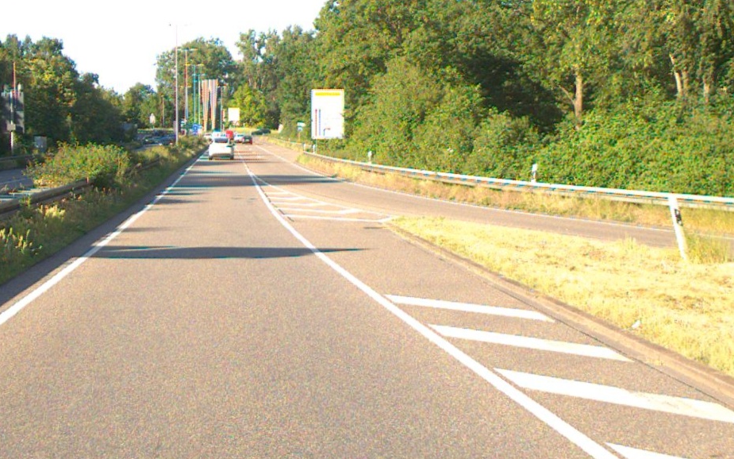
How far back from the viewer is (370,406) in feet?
26.4

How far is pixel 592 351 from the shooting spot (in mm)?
10561

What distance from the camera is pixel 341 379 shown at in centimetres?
899

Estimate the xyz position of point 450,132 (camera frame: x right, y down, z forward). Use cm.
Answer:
(383, -429, 5971)

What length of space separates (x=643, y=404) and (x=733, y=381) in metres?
1.06

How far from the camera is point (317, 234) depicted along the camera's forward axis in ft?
79.3

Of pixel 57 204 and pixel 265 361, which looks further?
pixel 57 204

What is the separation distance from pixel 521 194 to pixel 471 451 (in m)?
32.4

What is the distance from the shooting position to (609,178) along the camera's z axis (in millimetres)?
38434

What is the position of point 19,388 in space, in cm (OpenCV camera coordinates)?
(-231, 101, 842)

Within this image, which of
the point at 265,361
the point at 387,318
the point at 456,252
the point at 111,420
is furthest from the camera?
the point at 456,252

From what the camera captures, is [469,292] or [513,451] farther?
[469,292]

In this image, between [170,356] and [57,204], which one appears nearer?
[170,356]

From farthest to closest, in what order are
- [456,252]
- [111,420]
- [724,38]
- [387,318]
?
[724,38] → [456,252] → [387,318] → [111,420]

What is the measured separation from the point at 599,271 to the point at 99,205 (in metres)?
15.1

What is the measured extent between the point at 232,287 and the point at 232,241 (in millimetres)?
7713

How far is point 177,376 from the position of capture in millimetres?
8930

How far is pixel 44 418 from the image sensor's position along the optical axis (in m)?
7.44

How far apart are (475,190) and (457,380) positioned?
110 ft

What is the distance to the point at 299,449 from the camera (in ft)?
22.6

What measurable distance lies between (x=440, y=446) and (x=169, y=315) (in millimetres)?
5652

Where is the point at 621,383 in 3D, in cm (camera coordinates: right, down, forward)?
(175, 101, 915)

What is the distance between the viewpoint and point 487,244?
2091cm
